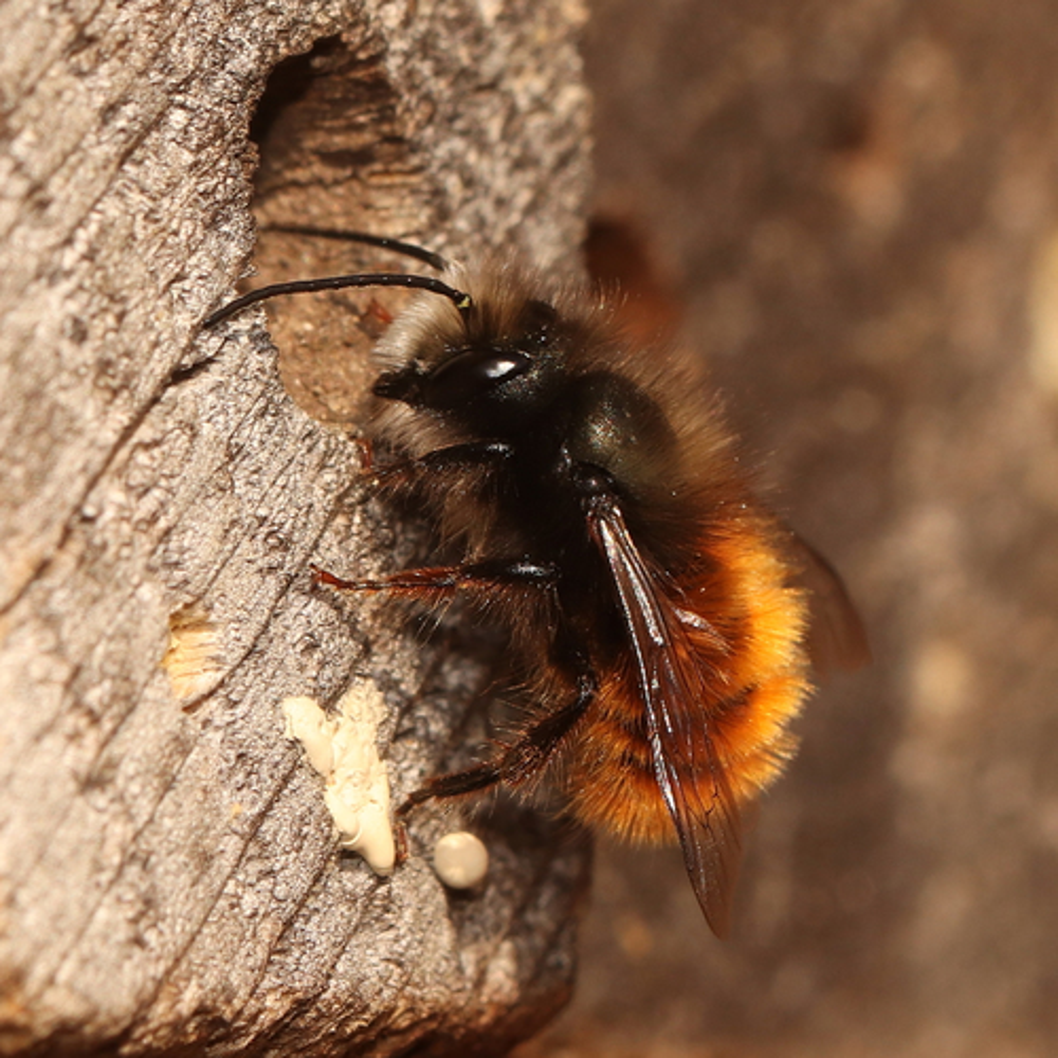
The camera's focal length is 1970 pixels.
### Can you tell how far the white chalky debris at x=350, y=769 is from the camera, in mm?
29 millimeters

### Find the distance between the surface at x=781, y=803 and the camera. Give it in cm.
4.4 centimeters

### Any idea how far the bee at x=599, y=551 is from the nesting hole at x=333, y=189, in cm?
0.8 centimeters

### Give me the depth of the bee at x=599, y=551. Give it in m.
0.032 meters

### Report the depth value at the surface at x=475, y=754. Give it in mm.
33 millimeters

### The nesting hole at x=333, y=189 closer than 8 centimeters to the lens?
yep

